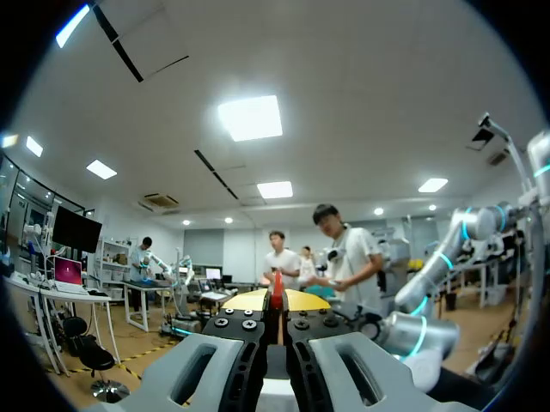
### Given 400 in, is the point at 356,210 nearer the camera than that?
Yes

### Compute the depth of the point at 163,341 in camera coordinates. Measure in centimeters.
168.3 cm

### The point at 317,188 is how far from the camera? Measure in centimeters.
351.8 cm

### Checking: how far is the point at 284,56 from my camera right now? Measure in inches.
42.1 in

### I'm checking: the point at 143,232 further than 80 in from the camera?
Yes

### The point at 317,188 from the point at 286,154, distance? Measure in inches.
50.9 in

